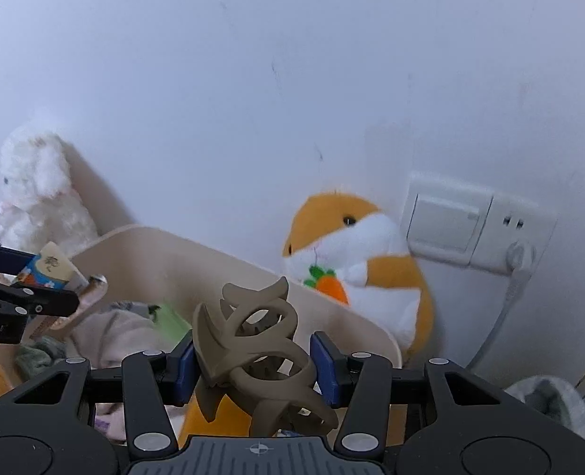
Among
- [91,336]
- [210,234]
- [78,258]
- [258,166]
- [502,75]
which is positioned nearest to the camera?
[91,336]

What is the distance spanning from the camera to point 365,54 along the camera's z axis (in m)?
0.274

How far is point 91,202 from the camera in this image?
0.443m

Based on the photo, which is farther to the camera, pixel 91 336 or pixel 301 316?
pixel 301 316

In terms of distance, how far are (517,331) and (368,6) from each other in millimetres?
410

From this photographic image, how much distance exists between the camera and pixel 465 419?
0.196 feet

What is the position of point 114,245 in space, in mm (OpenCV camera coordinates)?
(-180, 7, 326)

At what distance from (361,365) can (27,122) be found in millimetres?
540

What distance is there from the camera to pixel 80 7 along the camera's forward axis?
0.285 meters

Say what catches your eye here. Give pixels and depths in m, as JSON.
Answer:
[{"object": "pack", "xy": [51, 274], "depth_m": 0.199}]

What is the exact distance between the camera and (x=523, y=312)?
367 mm

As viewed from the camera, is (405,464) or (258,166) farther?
(258,166)

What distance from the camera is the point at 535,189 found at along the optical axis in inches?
11.52

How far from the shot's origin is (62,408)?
0.056 m

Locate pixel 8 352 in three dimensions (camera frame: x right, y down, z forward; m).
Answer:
(-0.225, 0.090, 0.202)

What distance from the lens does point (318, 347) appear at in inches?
4.62

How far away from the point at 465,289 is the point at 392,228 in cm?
14.5

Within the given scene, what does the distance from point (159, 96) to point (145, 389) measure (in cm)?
34.1
